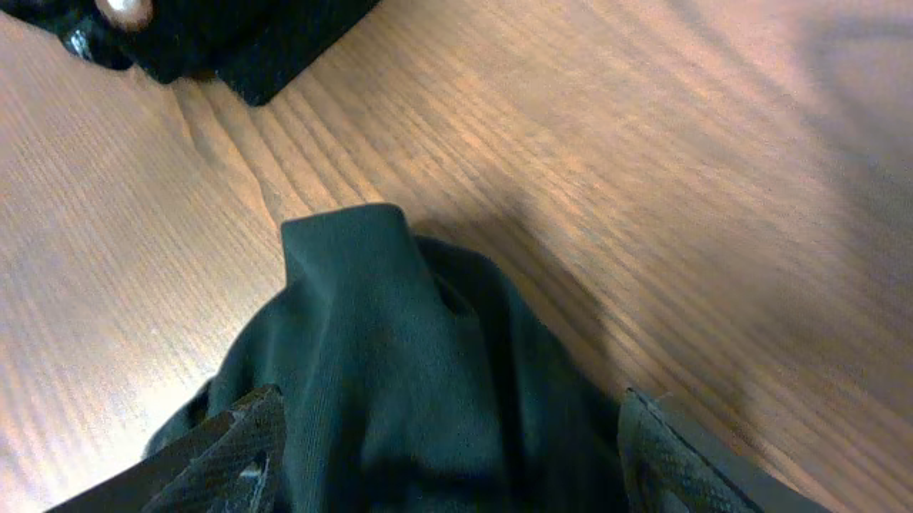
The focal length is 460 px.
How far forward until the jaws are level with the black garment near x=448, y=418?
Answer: Approx. 0.033 m.
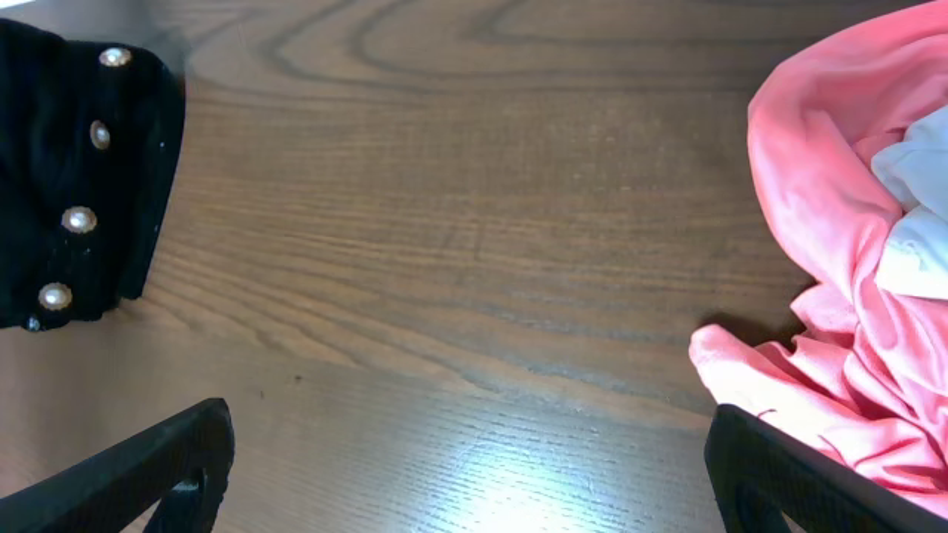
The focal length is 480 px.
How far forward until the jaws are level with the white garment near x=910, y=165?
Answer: Approx. 0.130 m.
